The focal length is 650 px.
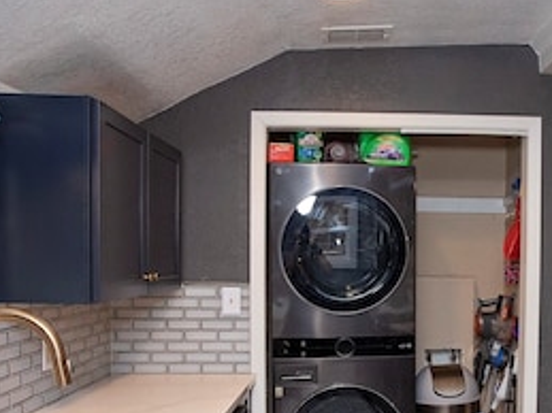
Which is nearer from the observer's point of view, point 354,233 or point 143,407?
point 143,407

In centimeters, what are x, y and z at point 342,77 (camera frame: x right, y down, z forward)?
(33, -60, 316)

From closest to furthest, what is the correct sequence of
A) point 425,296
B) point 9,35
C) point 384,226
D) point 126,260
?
point 9,35 → point 126,260 → point 384,226 → point 425,296

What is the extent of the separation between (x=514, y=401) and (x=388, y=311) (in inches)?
37.7

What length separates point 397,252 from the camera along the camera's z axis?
304 centimetres

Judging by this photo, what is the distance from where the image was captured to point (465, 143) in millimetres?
3907

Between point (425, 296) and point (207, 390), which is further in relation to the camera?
point (425, 296)

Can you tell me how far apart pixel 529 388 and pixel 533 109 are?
136 cm

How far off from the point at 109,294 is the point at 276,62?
145cm

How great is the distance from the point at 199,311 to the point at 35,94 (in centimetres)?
130

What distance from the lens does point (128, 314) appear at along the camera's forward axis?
3.19 m

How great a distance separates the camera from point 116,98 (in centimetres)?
288

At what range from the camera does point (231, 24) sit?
2.64 metres

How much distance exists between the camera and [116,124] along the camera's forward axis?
2.35 meters

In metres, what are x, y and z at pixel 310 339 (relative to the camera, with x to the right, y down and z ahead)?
(0.16, 0.63, 3.05)

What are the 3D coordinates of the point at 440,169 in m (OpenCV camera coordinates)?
(1.02, -0.24, 3.96)

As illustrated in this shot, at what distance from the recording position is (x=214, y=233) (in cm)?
320

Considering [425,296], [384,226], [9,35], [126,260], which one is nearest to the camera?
[9,35]

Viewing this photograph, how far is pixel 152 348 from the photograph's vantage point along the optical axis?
317 centimetres

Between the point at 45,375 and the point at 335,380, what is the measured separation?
1197mm

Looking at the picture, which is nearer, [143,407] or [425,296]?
[143,407]

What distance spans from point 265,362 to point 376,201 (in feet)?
3.05

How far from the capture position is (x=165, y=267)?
2.91 m
